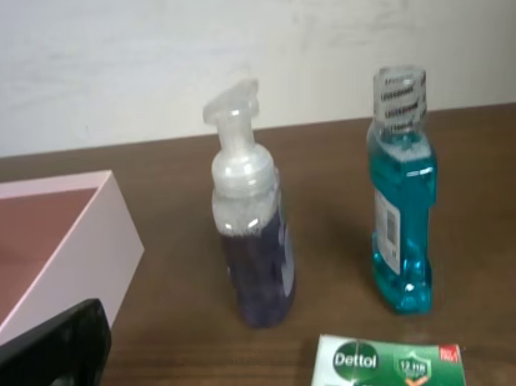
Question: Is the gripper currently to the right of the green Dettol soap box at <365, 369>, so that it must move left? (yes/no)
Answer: no

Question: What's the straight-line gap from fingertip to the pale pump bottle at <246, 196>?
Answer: approx 16.5 cm

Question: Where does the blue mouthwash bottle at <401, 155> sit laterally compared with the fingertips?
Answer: 5.7 cm to the right.

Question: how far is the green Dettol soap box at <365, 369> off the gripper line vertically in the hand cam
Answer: 13.1 cm down in the wrist view.

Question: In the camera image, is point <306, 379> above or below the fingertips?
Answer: In the camera image, point <306, 379> is below the fingertips.

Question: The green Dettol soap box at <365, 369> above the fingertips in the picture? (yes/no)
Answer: No.

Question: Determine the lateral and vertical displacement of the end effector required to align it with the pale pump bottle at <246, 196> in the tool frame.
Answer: The gripper should go 3.6 cm to the left and 4.9 cm down.

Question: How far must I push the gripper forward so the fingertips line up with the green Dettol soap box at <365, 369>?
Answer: About 9.5 cm along the axis.

